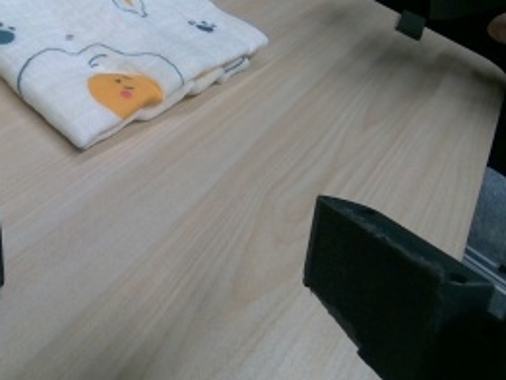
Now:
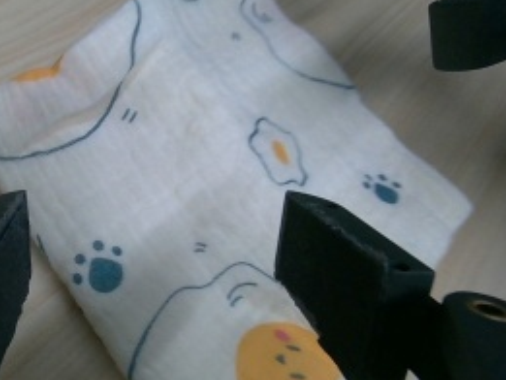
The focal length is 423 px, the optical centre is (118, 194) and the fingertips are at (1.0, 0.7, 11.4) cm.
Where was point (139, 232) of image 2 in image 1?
[28, 23]
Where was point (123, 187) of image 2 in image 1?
[18, 6]
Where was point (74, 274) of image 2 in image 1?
out of view
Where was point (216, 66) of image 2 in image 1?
out of view
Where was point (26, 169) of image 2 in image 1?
out of view
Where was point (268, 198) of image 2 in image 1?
[114, 13]
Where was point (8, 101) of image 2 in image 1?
out of view
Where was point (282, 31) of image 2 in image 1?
out of view
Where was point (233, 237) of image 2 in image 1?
[91, 32]
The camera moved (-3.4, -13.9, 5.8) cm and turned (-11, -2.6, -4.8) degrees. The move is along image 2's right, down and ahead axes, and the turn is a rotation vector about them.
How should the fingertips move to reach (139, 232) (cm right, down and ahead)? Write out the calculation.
Match in image 1: (28, 23)
Lens distortion: small
Corrected for the turn = (28, 23) rotated by (11, 2.6, 4.8) degrees = (59, -86)
Shift in y = -86 - 232 = -318 px
Pixels from centre = -86 - 194 = -280 px
Depth = (focal length × move down - pixels from centre × move ahead) / shift = (423 × (-13.9) - (-280) × 5.8) / (-318) = (-5879.7 - (-1624)) / (-318) = -4255.7 / (-318) = 13.4 cm
Right of the camera = (x - centre x) × depth / focal length = (139 - 118) × 13.4 / 423 = 0.7 cm
Down from the camera = (y - centre y) × depth / focal length = (232 - 194) × 13.4 / 423 = 1.2 cm
From the fingertips = (right, down, depth) - fingertips = (0.7, 1.2, 13.4) - (1.0, 0.7, 11.4) = (-0.3, 0.5, 2.0) cm
If I closed now, would that point be between the fingertips? no
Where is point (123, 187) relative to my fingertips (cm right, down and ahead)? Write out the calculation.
Match in image 1: (18, 6)
Lens distortion: small
Corrected for the turn = (18, 6) rotated by (11, 2.6, 4.8) degrees = (49, -107)
Shift in y = -107 - 187 = -294 px
Pixels from centre = -107 - 194 = -301 px
Depth = (focal length × move down - pixels from centre × move ahead) / shift = (423 × (-13.9) - (-301) × 5.8) / (-294) = (-5879.7 - (-1745.8)) / (-294) = -4133.9 / (-294) = 14.1 cm
Right of the camera = (x - centre x) × depth / focal length = (123 - 118) × 14.1 / 423 = 0.2 cm
Down from the camera = (y - centre y) × depth / focal length = (187 - 194) × 14.1 / 423 = -0.2 cm
From the fingertips = (right, down, depth) - fingertips = (0.2, -0.2, 14.1) - (1.0, 0.7, 11.4) = (-0.8, -0.9, 2.7) cm
If I closed now, would that point be between the fingertips? no
